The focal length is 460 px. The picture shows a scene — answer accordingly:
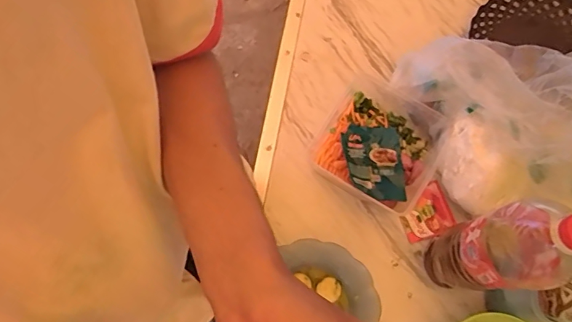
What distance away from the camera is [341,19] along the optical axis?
79.2cm

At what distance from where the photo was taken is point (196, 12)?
33.3 cm

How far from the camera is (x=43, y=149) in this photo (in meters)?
0.243

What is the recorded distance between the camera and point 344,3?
802mm

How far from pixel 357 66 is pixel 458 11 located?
0.718 feet

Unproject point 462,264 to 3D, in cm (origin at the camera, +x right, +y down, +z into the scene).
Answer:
(20.7, 12.2, 53.6)

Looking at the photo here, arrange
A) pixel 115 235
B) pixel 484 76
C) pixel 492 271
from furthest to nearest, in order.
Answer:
1. pixel 484 76
2. pixel 492 271
3. pixel 115 235

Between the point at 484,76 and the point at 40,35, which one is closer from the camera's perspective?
the point at 40,35

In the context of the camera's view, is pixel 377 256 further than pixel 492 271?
Yes

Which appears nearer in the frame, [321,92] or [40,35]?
[40,35]

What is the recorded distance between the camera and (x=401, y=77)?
704mm

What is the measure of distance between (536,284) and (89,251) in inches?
15.81

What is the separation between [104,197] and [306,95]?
488 millimetres

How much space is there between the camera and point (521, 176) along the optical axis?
585 millimetres

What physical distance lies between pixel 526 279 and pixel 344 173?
0.286 m

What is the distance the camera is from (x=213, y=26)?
361 mm

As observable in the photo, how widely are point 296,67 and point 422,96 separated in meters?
0.211

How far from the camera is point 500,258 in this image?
455mm

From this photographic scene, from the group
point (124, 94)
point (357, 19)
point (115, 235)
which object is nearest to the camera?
point (124, 94)

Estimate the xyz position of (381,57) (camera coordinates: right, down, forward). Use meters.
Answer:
(0.160, -0.174, 0.765)

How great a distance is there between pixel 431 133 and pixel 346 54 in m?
0.195

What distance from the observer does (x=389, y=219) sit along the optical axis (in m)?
0.693

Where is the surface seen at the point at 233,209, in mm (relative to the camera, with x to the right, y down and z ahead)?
(-33, 31, 289)
